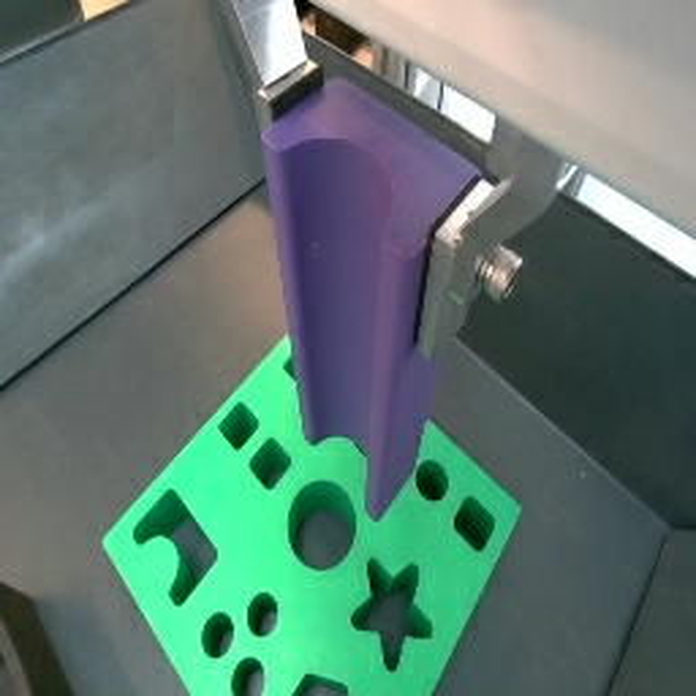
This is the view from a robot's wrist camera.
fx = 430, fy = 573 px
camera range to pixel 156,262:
0.505 meters
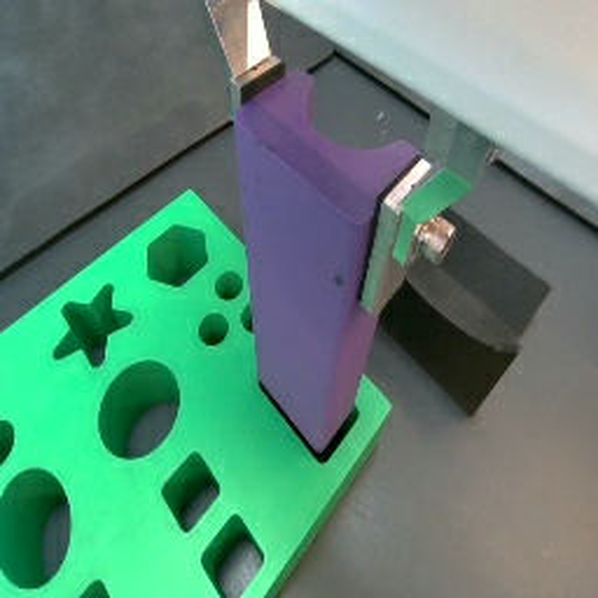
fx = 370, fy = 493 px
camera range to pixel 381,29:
0.073 meters
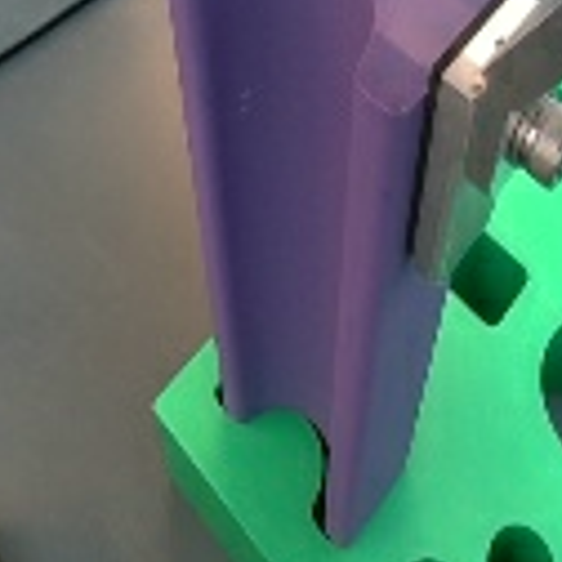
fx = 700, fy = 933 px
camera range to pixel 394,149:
0.110 meters
